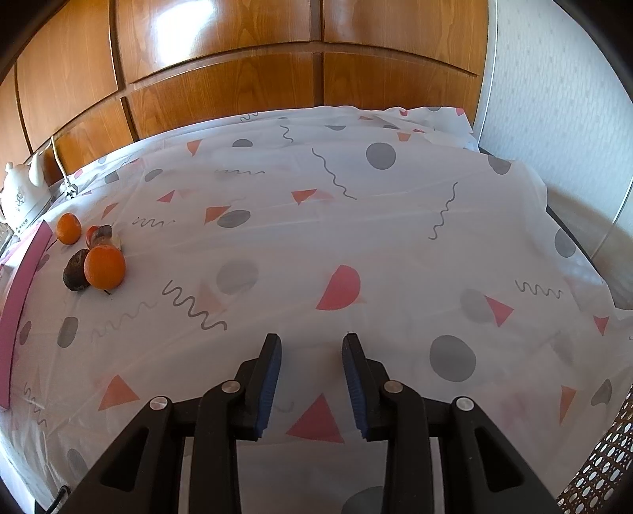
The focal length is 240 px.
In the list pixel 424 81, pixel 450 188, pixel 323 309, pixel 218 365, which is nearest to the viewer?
pixel 218 365

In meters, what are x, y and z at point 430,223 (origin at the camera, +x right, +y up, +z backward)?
(0.106, 0.047, -0.193)

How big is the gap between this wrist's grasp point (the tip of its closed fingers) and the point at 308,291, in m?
0.035

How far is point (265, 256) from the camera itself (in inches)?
6.79

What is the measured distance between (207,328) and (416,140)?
1.217 feet

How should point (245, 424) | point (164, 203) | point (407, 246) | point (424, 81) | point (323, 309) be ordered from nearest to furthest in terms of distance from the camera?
point (245, 424), point (323, 309), point (407, 246), point (164, 203), point (424, 81)

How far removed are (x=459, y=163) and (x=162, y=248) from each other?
301 millimetres

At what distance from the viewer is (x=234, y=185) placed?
9.64 inches

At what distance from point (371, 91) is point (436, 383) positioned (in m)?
0.498

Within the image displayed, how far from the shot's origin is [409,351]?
123 millimetres

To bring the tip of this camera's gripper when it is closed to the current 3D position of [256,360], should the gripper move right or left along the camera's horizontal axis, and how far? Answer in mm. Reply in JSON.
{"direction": "left", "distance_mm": 24}

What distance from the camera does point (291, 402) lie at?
0.353 ft

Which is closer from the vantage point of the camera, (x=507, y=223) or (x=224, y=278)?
(x=224, y=278)

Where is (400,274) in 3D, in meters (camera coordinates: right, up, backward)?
(0.061, 0.001, -0.159)

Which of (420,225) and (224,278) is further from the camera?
(420,225)

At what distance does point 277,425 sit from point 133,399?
87 millimetres

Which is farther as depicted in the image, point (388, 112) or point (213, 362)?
point (388, 112)

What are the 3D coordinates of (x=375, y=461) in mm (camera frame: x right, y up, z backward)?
(30, -86, -86)

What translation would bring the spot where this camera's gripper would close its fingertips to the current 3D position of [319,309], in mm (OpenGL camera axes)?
(4, 17, -13)

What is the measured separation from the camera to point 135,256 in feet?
0.591

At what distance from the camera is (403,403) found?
67mm

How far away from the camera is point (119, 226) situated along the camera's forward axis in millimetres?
213

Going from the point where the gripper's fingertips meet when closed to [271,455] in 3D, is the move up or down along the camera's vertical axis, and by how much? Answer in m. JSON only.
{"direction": "down", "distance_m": 0.046}

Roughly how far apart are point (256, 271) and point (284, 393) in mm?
84

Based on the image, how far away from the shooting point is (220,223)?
0.660 ft

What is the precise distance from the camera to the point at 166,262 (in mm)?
173

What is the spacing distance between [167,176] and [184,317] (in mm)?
240
